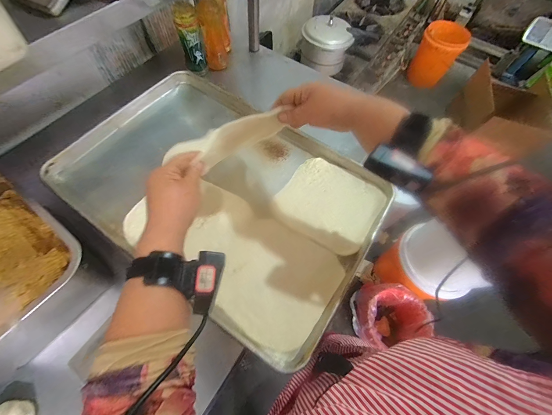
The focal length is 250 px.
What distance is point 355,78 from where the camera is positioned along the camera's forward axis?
5.243ft

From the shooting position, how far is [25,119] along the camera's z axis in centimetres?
67.9

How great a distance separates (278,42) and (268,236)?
1.417 metres

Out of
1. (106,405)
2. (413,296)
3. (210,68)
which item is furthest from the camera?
(413,296)

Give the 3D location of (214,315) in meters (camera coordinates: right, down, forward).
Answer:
(-0.098, 0.173, 0.401)

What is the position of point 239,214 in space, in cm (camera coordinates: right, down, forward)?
(-7.1, 1.4, 48.3)

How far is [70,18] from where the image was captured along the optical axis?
454 mm

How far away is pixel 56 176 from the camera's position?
0.491 m

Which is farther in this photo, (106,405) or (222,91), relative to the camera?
(222,91)

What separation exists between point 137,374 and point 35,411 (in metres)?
0.402

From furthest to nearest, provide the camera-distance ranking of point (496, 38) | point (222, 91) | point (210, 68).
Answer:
point (496, 38) > point (210, 68) > point (222, 91)

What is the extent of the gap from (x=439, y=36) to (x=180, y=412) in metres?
2.537

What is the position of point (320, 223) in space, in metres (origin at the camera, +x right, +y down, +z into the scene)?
(0.087, 0.032, 0.487)

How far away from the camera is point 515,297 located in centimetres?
23.8

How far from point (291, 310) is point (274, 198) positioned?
0.685 feet

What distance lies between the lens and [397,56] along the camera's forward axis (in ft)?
6.141

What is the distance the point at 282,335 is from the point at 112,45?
37.24 inches

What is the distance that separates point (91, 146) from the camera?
531 mm

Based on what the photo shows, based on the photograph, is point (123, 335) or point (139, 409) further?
point (123, 335)

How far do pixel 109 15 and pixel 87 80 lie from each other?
19.7 cm

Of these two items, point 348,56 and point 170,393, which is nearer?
point 170,393

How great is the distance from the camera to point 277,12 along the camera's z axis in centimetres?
133.0

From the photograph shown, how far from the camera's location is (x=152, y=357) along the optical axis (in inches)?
8.89
